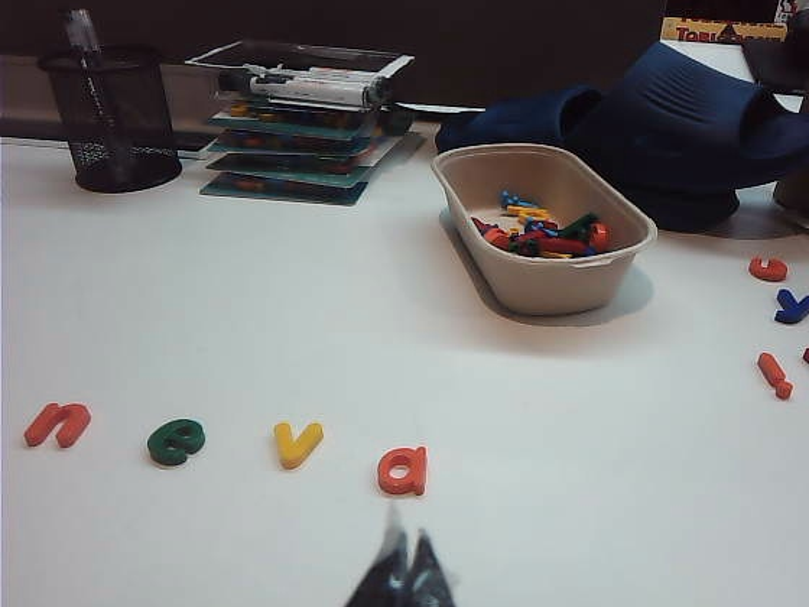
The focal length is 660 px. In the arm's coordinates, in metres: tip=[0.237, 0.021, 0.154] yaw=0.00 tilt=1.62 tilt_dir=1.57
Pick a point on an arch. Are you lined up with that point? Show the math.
Arch: at (57, 418)
Spot straight below the gripper: below the picture
Gap right in the picture ≈ -0.188 m
Gap up in the picture ≈ 0.178 m
Picture right, in the arm's axes = (cos(yaw), sin(yaw)) = (cos(0.00), sin(0.00)) = (1.000, 0.000)
Picture up, in the arm's axes = (-sin(yaw), cos(yaw)) = (0.000, 1.000)
Move = gap right · picture right + gap up · picture up = -0.188 · (1.000, 0.000) + 0.178 · (0.000, 1.000) = (-0.188, 0.178) m
Goal = tip + move = (0.237, 0.021) + (-0.188, 0.178) = (0.049, 0.199) m
Distance to move = √((-0.188)² + 0.178²) = 0.259 m
Lined up (within 0.02 m)? 0.259 ≥ 0.02, so no
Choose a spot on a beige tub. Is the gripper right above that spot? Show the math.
Beige tub: at (543, 233)
Spot straight below the gripper: below the picture
Gap right in the picture ≈ 0.054 m
Gap up in the picture ≈ 0.340 m
Picture right, in the arm's axes = (cos(yaw), sin(yaw)) = (cos(0.00), sin(0.00)) = (1.000, 0.000)
Picture up, in the arm's axes = (-sin(yaw), cos(yaw)) = (0.000, 1.000)
Move = gap right · picture right + gap up · picture up = 0.054 · (1.000, 0.000) + 0.340 · (0.000, 1.000) = (0.054, 0.340) m
Goal = tip + move = (0.237, 0.021) + (0.054, 0.340) = (0.291, 0.361) m
Distance to move = √(0.054² + 0.340²) = 0.344 m
Lined up (within 0.02 m)? 0.344 ≥ 0.02, so no
